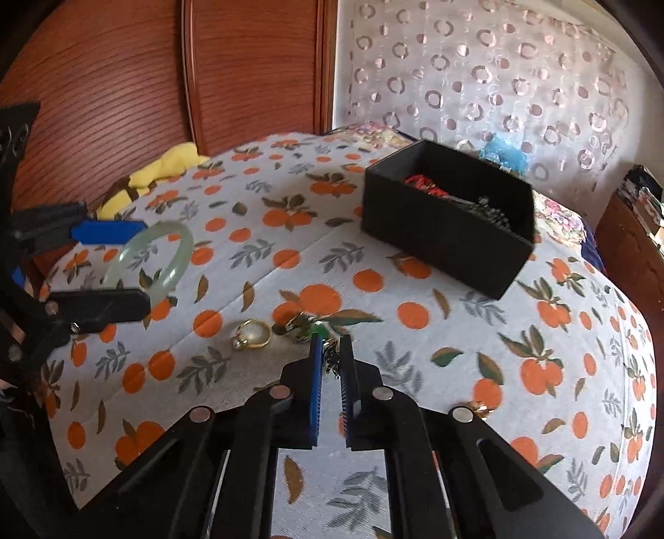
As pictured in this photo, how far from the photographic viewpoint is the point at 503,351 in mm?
134

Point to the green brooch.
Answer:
(318,331)

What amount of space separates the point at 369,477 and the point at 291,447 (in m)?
0.06

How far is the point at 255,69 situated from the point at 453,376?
1.11m

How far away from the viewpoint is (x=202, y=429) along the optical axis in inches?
2.21

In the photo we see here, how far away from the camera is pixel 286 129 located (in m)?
1.07

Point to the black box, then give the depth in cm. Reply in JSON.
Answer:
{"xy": [445, 236], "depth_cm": 16.1}

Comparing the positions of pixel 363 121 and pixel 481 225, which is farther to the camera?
pixel 363 121

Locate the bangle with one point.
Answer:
(157, 265)

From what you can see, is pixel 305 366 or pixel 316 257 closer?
pixel 305 366

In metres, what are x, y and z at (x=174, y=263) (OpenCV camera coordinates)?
(-0.077, -0.003, 0.110)

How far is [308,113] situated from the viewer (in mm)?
1124

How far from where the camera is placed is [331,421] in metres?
0.11

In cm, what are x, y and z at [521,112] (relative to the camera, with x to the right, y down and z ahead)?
(135.1, -114.5, 119.2)

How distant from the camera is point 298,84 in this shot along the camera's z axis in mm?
964

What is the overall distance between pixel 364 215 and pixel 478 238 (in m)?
0.09

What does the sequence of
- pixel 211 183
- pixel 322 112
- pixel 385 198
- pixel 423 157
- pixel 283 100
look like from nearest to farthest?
pixel 385 198, pixel 423 157, pixel 211 183, pixel 283 100, pixel 322 112

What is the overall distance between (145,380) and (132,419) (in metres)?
0.03

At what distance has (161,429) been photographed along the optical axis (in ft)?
0.32

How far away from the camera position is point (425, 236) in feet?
0.56
